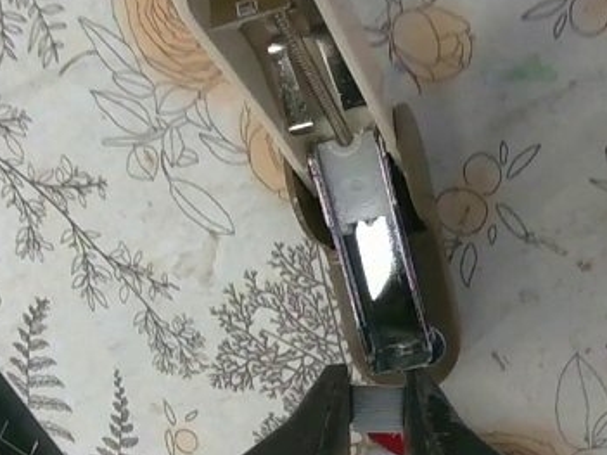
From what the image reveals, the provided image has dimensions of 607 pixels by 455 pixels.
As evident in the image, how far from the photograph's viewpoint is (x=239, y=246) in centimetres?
17.8

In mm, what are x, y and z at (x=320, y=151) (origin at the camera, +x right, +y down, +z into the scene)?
(4, -15, 138)

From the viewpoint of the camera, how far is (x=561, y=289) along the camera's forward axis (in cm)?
15.7

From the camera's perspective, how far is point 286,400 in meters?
0.18

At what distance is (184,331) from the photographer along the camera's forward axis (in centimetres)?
18.7

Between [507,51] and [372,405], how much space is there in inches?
3.34

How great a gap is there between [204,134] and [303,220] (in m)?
0.04

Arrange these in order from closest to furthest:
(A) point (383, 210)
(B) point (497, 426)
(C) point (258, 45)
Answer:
(C) point (258, 45), (A) point (383, 210), (B) point (497, 426)

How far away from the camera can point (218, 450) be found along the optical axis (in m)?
0.19

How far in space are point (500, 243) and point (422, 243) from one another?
22 mm

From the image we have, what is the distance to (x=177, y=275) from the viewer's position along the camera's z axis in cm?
18.5

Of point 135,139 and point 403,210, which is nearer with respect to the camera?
point 403,210

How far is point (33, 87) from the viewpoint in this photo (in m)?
0.19

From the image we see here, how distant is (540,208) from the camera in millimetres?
155

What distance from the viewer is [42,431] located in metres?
0.22

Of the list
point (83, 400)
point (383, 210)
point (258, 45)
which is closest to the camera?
point (258, 45)

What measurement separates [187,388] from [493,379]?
0.277 ft

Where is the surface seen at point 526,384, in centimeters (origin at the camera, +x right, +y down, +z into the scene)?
(5.6, 3.9, 16.3)

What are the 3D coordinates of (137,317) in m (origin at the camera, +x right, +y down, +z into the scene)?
(-0.045, 0.025, 0.191)

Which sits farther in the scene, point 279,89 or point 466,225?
point 466,225

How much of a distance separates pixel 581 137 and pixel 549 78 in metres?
0.01

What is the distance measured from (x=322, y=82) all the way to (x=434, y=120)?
4.2 cm

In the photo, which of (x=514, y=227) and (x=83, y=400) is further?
(x=83, y=400)
